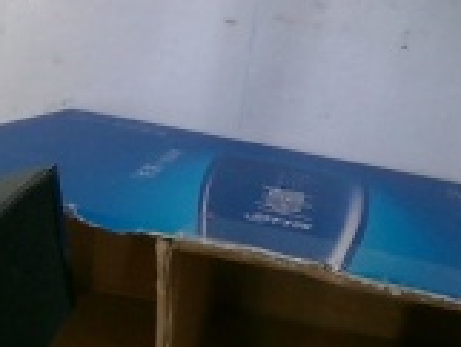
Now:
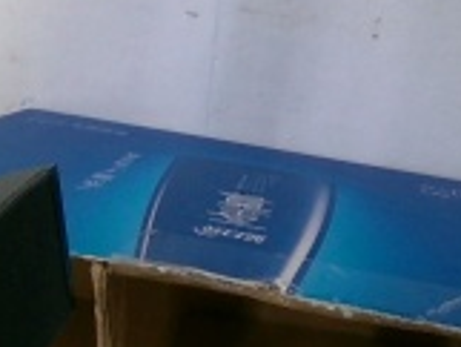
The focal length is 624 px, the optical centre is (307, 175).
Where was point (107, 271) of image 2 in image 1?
[172, 247]
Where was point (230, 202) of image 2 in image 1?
[273, 195]
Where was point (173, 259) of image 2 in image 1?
[232, 238]
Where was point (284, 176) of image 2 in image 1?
[319, 176]
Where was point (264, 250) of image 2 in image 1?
[313, 236]
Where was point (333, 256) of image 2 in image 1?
[376, 244]
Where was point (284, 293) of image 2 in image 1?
[336, 272]
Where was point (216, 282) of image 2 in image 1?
[273, 260]
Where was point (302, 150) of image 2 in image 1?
[330, 154]
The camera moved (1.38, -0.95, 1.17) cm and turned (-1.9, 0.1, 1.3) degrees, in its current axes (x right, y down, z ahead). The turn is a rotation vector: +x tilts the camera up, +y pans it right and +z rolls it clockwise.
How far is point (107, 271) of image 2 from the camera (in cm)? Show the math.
In image 1: (172, 247)
Lens distortion: small
Corrected for the turn = (172, 247) rotated by (1.9, -0.1, -1.3) degrees = (173, 229)
Disparity in x = 173 - 107 = 66 px
Pixels from centre = 173 - 307 = -134 px
Depth = (focal length · move right - pixels from centre · move ahead) / disparity = (624 · 1.38 - (-134) · 1.17) / 66 = (861.12 - (-156.78)) / 66 = 1017.9 / 66 = 15.4 cm
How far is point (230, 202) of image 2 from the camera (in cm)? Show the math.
In image 1: (273, 195)
Lens distortion: small
Corrected for the turn = (273, 195) rotated by (1.9, -0.1, -1.3) degrees = (272, 175)
Disparity in x = 272 - 230 = 42 px
Pixels from centre = 272 - 307 = -35 px
Depth = (focal length · move right - pixels from centre · move ahead) / disparity = (624 · 1.38 - (-35) · 1.17) / 42 = (861.12 - (-40.95)) / 42 = 902.07 / 42 = 21.5 cm
